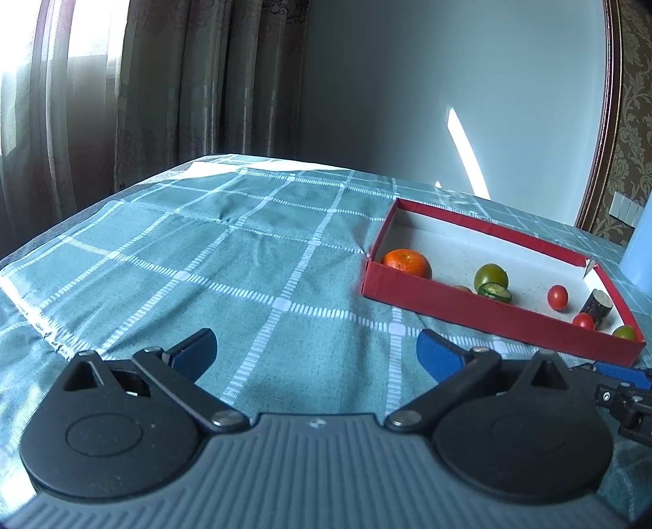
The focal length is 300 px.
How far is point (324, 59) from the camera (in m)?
1.074
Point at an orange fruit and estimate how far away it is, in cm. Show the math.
Location: (404, 259)
Edge pixels: (386, 254), (431, 268)
Size in pixels = √((431 − 386)² + (268 − 254)²) = 47 px
Physical size ≈ 3.9 cm
Distance = focal length × physical size ÷ size in pixels = 300 × 3.9 ÷ 47 = 24.9 cm
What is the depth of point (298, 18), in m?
0.992
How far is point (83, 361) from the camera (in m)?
0.072
